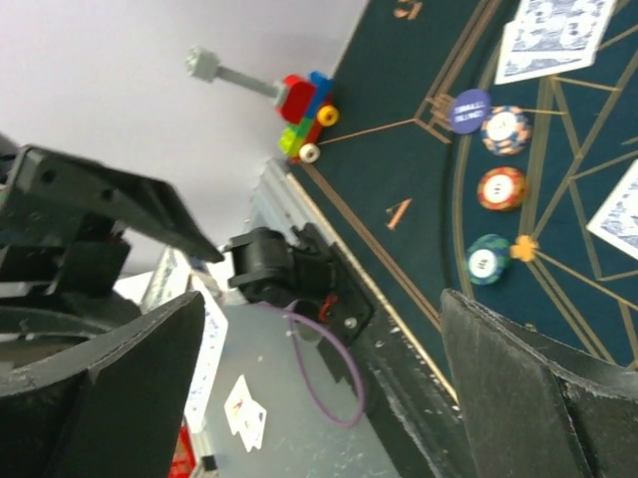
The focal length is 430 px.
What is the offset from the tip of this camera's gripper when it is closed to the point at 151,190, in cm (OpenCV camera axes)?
(-11.5, -6.1, 15.0)

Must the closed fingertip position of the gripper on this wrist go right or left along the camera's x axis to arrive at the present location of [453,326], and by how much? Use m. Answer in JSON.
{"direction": "right", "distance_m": 0.042}

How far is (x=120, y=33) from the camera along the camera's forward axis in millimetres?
605

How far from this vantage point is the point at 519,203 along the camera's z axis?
0.40m

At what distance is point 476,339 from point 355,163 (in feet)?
1.67

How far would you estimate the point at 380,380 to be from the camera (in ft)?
1.66

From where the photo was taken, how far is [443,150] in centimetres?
48.0

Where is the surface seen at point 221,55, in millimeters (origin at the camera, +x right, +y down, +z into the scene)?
(-149, -282, 666)

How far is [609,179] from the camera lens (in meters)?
0.34

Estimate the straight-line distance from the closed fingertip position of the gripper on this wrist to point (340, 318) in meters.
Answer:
0.43

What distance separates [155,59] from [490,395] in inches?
26.67

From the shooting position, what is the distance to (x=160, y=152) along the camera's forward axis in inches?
28.71

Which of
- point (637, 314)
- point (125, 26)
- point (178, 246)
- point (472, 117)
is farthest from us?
point (125, 26)

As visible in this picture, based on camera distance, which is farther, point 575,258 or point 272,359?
point 272,359

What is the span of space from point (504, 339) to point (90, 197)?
0.24m

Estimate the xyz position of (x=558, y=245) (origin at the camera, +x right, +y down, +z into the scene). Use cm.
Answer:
(20.3, 0.5, 36.2)

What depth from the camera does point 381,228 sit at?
1.789 feet

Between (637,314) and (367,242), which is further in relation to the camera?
(367,242)

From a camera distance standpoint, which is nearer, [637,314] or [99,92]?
[637,314]

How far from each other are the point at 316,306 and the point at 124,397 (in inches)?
20.53

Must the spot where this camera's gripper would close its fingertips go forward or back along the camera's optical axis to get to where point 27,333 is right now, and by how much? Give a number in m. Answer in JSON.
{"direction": "forward", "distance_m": 0.116}

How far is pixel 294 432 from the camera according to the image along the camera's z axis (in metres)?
0.62

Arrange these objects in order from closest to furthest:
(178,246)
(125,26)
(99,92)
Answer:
(178,246)
(125,26)
(99,92)

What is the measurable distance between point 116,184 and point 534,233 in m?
0.34

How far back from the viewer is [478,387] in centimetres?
11.2

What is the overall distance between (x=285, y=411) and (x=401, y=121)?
44.9 centimetres

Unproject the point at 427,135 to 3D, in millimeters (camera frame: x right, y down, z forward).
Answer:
(126, -120, 503)
